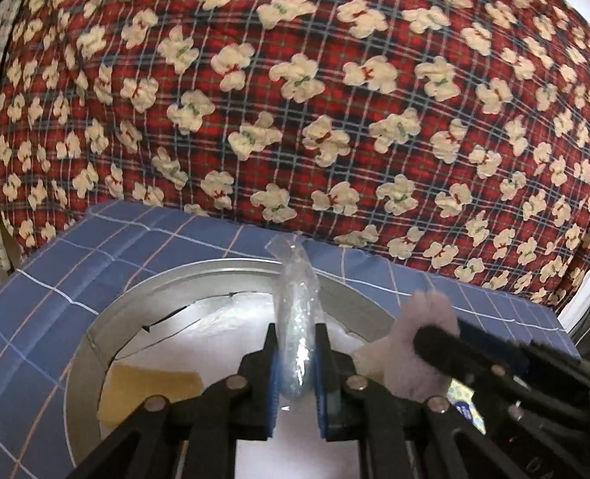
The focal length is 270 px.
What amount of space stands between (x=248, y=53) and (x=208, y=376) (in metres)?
0.393

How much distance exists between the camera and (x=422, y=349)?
0.359 ft

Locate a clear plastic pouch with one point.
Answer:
(298,315)

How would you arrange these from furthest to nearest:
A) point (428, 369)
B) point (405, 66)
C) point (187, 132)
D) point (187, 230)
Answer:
point (187, 230), point (187, 132), point (405, 66), point (428, 369)

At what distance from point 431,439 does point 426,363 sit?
0.209 feet

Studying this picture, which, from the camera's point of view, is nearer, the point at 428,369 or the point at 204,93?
the point at 428,369

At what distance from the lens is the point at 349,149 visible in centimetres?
36.8

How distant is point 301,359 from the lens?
90 millimetres

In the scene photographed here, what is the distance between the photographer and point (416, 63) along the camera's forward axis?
29.0 cm

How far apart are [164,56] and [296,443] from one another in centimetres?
50.1

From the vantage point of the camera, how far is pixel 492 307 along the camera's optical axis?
41.9 centimetres

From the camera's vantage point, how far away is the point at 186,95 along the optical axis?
331 mm

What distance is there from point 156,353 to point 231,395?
16.9 centimetres

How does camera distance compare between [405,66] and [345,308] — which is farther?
[405,66]

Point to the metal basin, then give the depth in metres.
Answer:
(101, 337), 0.147 metres

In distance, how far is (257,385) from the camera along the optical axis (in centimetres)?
7.5

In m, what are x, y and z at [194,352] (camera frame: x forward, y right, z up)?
(0.207, -0.090, -0.099)

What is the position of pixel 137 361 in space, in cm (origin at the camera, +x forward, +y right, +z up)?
(17.7, -13.5, -10.0)

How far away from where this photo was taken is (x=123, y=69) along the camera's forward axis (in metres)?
0.299
